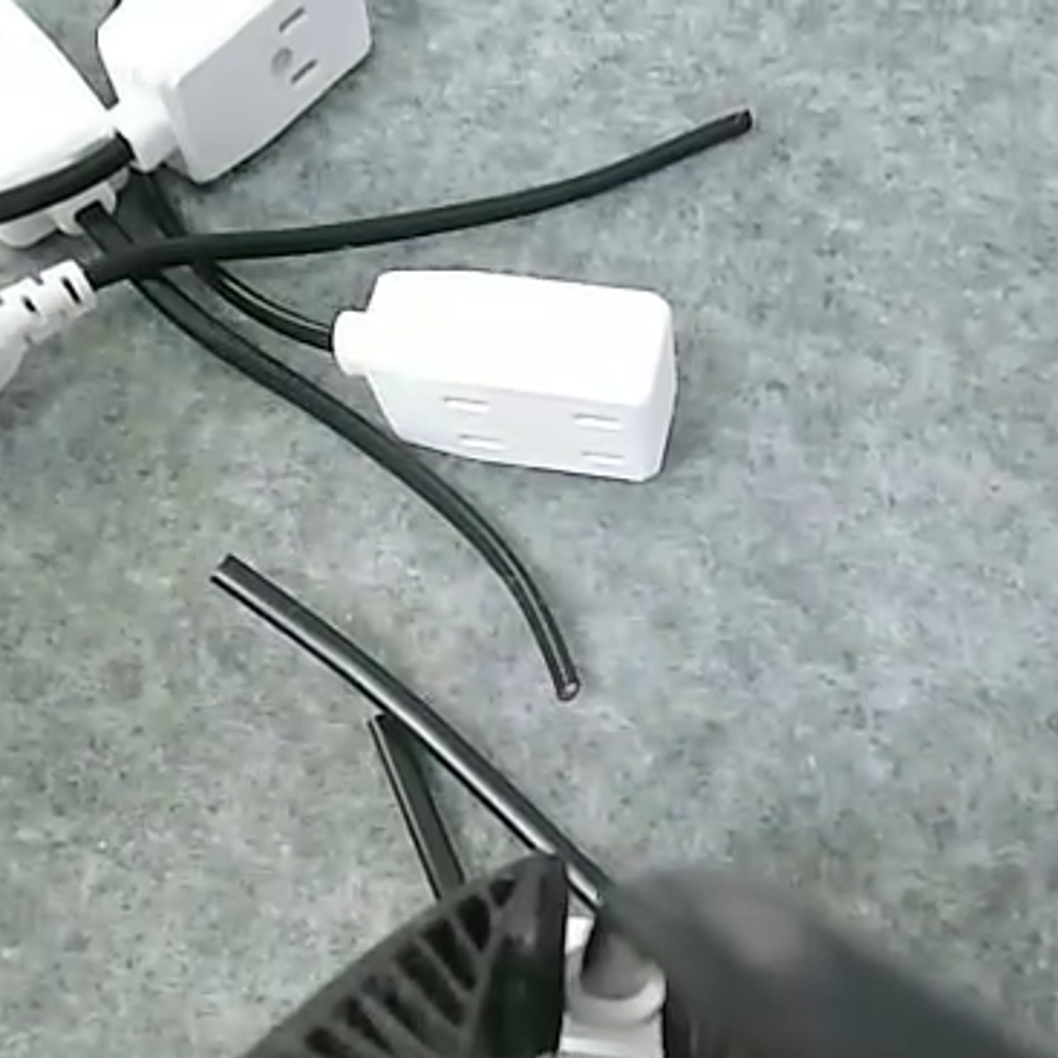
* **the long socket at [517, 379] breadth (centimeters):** 3.3
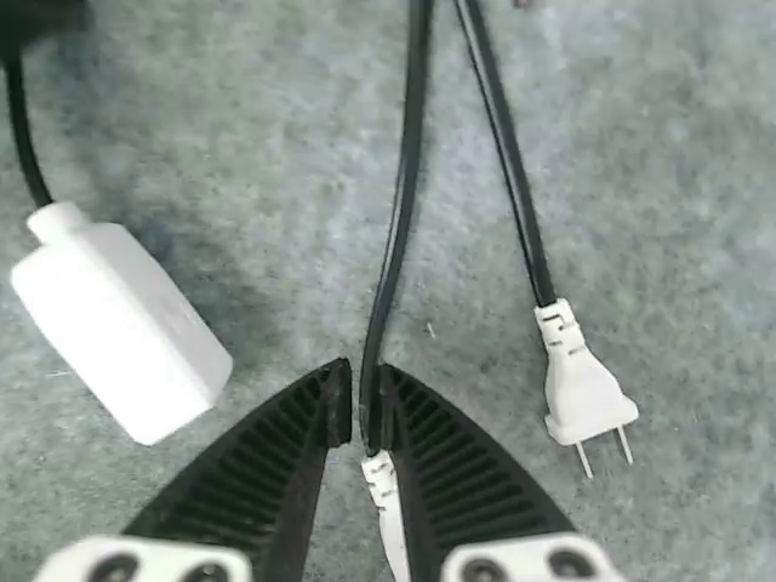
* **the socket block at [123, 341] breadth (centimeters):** 3.1
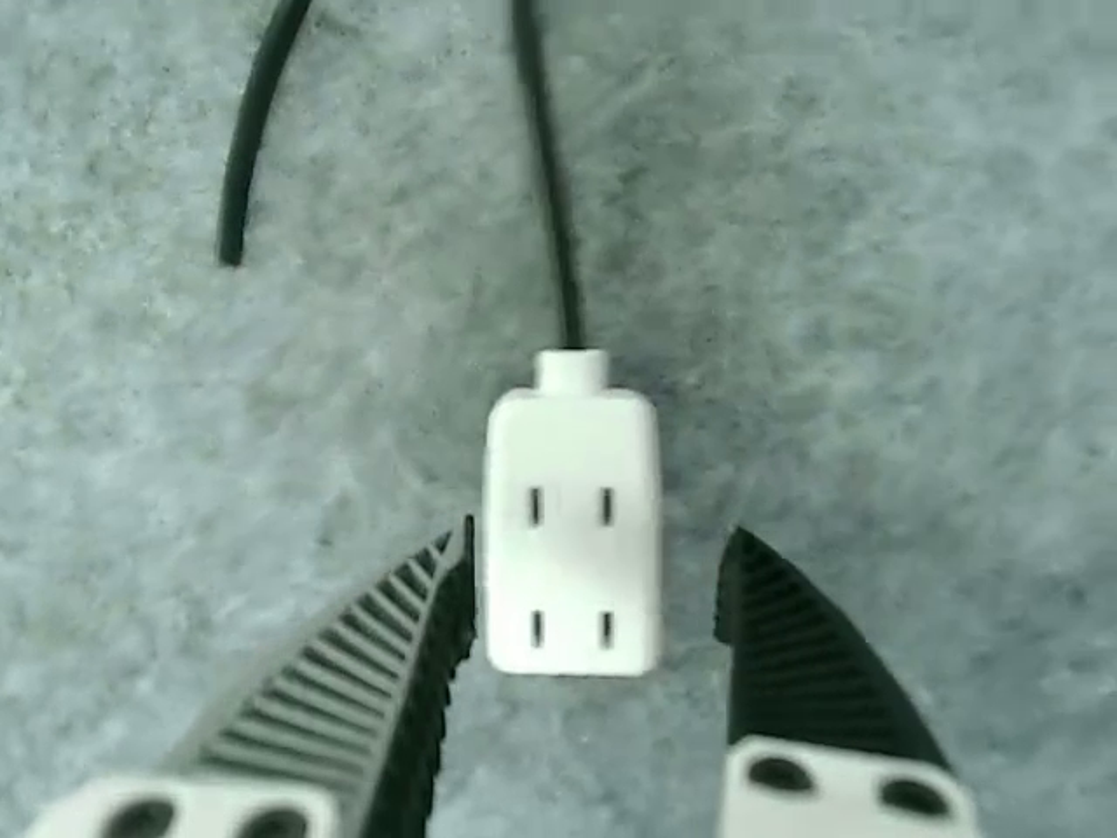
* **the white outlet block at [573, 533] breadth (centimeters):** 2.8
